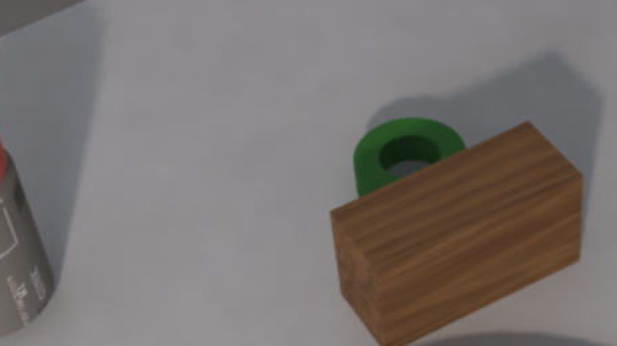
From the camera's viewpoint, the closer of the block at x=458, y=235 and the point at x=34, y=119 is the block at x=458, y=235.
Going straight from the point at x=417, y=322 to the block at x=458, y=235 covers 52 millimeters.
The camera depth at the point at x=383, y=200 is 669 millimeters.
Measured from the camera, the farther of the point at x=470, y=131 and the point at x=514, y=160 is the point at x=470, y=131.
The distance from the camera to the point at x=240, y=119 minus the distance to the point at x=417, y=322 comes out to 134 millimeters.
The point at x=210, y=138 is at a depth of 802 millimeters.
